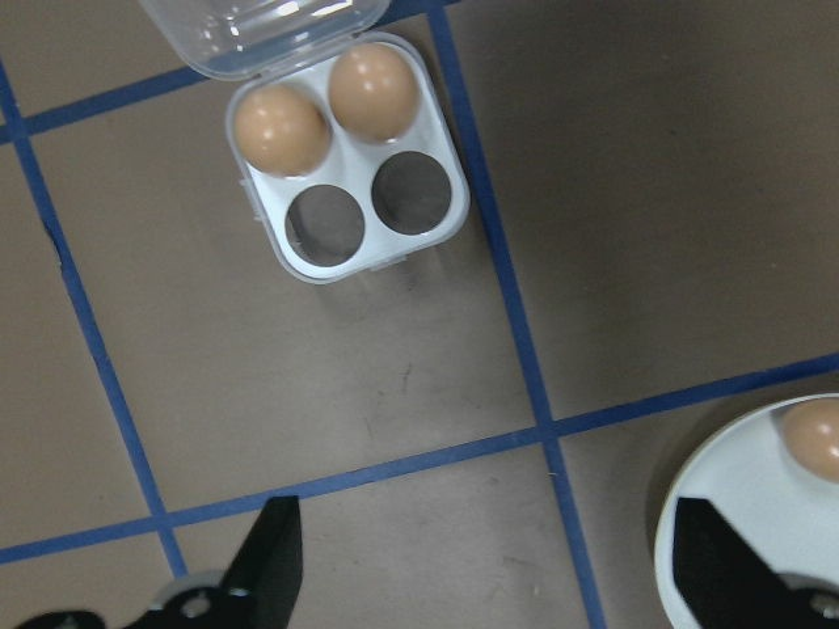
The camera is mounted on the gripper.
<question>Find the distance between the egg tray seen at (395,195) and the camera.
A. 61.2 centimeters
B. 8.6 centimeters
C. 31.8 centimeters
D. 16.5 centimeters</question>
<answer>C.</answer>
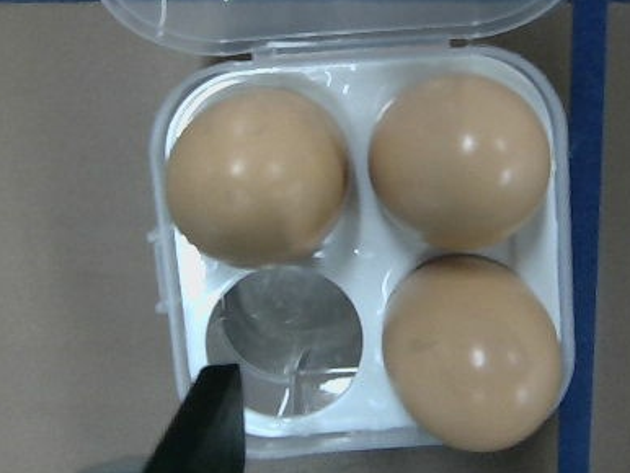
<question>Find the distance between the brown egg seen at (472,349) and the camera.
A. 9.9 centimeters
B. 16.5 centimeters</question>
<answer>B.</answer>
